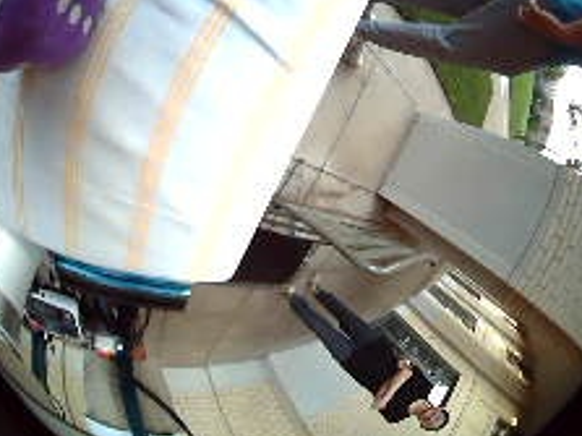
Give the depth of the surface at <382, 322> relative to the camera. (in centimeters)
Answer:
489.9 cm
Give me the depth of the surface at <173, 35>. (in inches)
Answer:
3.0 in
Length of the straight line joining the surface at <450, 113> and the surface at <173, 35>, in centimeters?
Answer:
256.3 cm
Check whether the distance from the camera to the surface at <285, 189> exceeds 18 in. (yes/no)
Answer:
Yes
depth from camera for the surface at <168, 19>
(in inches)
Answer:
2.6 in
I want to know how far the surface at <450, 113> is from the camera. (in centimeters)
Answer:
156.9 cm
